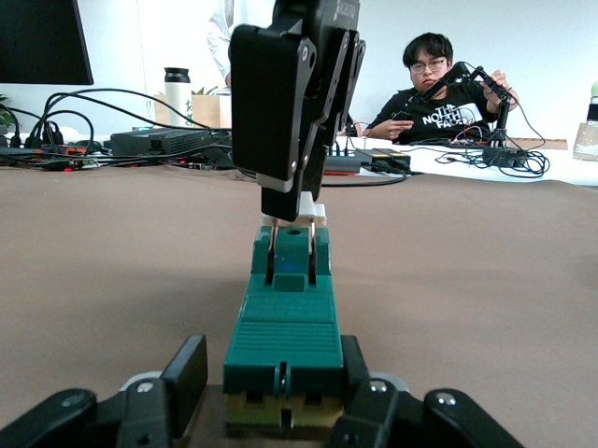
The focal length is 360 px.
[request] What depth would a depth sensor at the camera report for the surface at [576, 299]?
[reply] approx. 23.6 centimeters
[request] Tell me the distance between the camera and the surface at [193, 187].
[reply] approx. 52.2 centimeters
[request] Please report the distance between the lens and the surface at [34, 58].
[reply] approx. 74.5 centimeters
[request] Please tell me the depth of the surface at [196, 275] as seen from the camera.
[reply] approx. 25.6 centimeters
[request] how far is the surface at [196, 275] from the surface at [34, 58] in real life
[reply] approx. 78.7 centimeters
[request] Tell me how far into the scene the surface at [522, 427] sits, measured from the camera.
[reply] approx. 13.9 centimeters
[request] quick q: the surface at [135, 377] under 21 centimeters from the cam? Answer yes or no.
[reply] yes
